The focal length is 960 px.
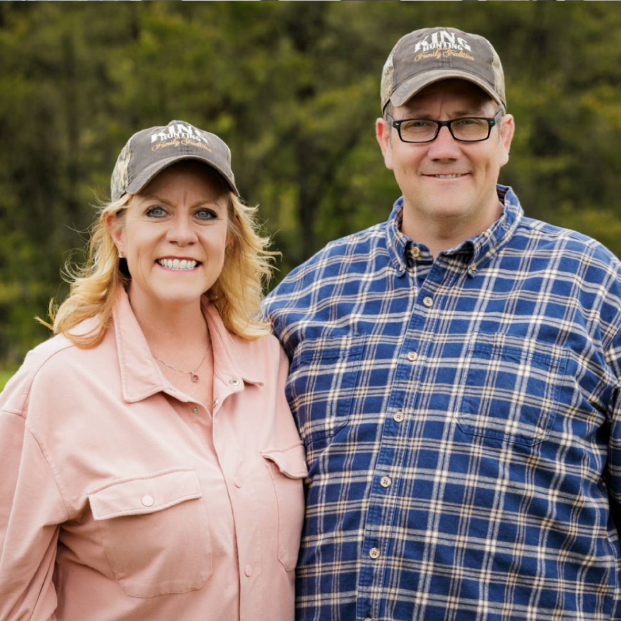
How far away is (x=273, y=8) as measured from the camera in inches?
867

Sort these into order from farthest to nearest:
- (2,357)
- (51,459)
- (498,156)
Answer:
(2,357) → (498,156) → (51,459)

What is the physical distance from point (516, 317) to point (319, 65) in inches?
796

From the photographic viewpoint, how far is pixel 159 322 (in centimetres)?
312

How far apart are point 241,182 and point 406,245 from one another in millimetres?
18431

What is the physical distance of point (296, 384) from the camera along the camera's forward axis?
130 inches

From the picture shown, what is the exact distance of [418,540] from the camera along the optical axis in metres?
2.89

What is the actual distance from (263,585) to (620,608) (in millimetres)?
1096

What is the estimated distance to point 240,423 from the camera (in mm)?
3049

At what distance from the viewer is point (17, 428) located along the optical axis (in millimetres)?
2762

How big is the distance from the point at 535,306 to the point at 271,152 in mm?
19043

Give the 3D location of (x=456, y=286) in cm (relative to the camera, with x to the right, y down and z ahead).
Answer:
(48, -8, 314)

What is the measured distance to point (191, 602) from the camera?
109 inches

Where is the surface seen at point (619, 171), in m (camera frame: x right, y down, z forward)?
(6.40, -2.89, 19.97)

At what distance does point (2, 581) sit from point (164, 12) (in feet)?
66.8

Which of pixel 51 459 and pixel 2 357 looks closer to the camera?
pixel 51 459

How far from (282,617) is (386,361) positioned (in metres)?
0.86

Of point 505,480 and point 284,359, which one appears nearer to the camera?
point 505,480

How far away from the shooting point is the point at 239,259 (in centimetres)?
335

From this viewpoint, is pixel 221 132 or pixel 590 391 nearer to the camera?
pixel 590 391

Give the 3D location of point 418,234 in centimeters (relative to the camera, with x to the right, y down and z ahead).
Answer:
(37, -26, 330)

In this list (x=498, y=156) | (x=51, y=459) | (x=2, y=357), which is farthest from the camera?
(x=2, y=357)

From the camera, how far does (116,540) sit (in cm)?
273
